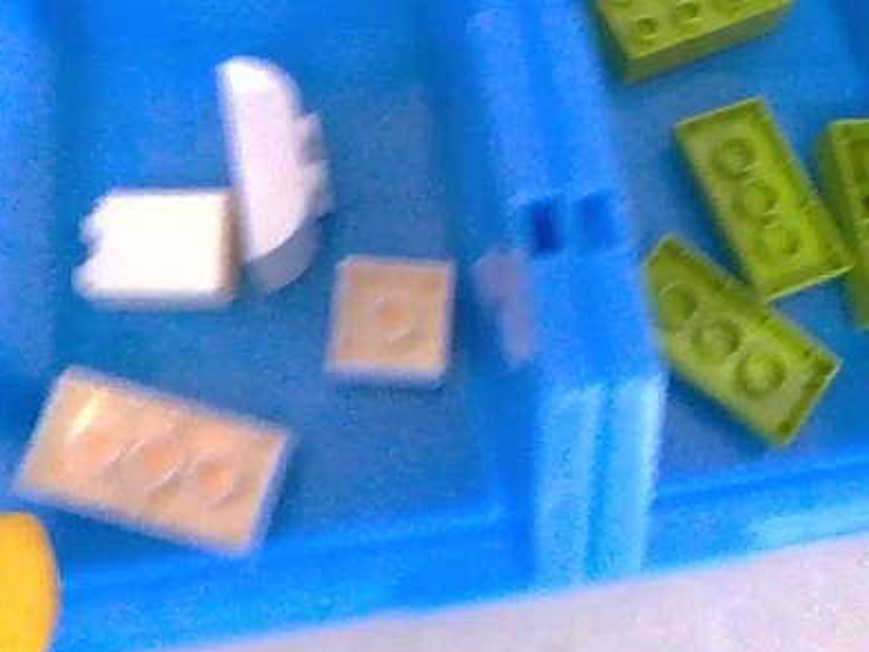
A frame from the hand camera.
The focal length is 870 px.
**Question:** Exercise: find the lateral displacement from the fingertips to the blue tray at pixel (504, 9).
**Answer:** Right by 0.7 cm.

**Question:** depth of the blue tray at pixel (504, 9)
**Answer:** 18.1 cm.

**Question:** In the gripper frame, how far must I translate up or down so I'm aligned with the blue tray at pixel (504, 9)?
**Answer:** Up by 3.5 cm.

